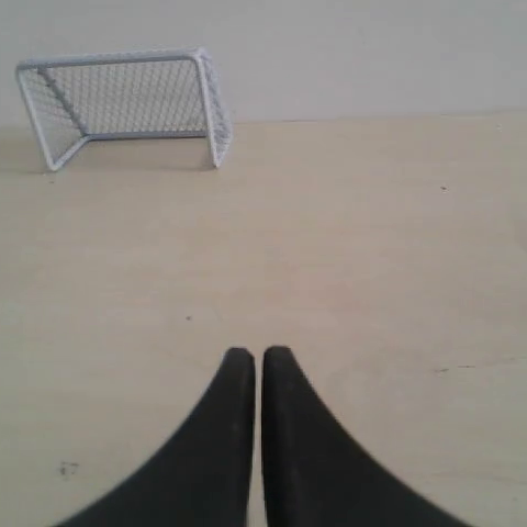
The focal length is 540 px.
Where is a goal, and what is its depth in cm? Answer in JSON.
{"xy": [121, 104], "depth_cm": 67.1}
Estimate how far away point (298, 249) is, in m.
0.456
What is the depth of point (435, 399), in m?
0.319
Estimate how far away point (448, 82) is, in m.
0.630
